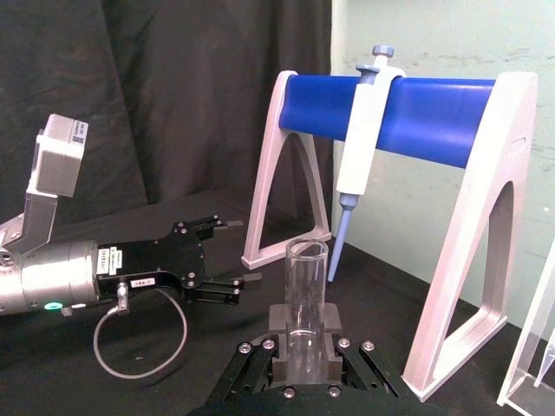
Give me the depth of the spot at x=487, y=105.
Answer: about 9.7in
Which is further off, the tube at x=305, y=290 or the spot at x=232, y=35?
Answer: the spot at x=232, y=35
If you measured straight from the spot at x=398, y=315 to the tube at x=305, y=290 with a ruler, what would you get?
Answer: about 12.4in
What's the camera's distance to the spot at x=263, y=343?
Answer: about 5.6in
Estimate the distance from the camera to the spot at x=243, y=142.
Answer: about 32.5in
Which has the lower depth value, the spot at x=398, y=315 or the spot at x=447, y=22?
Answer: the spot at x=398, y=315
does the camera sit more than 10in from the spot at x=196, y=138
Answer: yes
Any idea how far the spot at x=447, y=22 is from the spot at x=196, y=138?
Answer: about 21.5in
